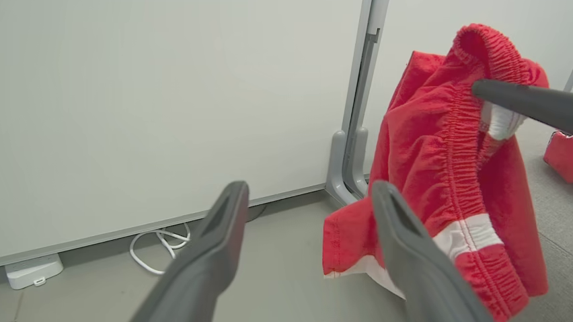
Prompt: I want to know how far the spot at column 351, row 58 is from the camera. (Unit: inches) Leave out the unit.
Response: 30.9

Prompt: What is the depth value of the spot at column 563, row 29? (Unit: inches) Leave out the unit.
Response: 42.5

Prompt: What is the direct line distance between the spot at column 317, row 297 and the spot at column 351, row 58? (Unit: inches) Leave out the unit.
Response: 21.9

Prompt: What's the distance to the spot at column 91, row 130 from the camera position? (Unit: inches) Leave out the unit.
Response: 24.3

